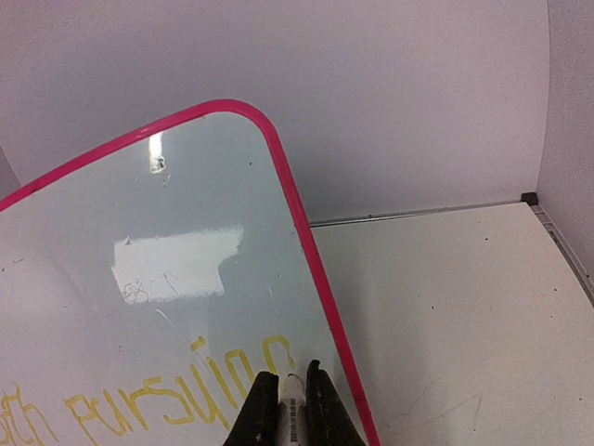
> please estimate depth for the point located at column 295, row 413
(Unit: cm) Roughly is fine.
~7 centimetres
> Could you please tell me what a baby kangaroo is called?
A joey
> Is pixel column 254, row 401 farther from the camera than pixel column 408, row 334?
no
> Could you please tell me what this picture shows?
It shows a glossy white board with a pink rim and yellow handwriting, lying on a pale surface with a gripper's dark fingers at the bottom edge.
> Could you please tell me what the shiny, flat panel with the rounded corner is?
A whiteboard
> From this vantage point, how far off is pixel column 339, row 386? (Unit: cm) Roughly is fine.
~13 centimetres
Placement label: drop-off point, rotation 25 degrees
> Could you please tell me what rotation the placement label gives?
The label gives a rotation of 25 degrees.
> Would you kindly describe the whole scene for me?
A shiny white board with a bright pink border lies at an angle on a pale, scuffed surface, with yellow handwriting across its lower part. Plain greyish walls rise behind it. The dark fingers of a gripper, with something whitish between them, reach in from the bottom edge.
